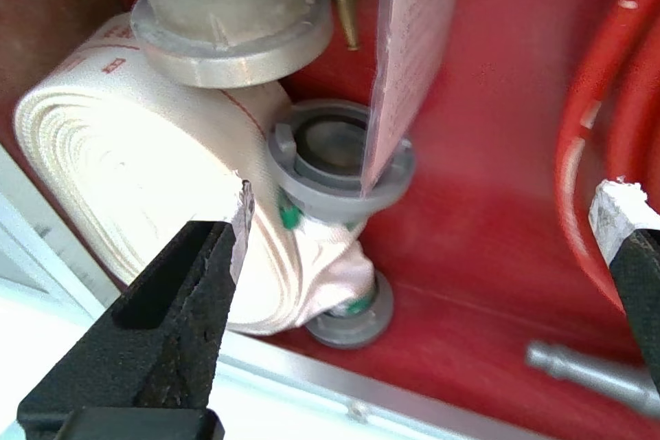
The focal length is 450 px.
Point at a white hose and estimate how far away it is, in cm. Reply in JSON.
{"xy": [138, 143], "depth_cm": 28.2}
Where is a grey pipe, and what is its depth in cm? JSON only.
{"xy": [621, 381], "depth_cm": 43.2}
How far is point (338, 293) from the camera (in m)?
0.453
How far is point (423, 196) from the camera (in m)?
0.427
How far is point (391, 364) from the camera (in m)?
0.492
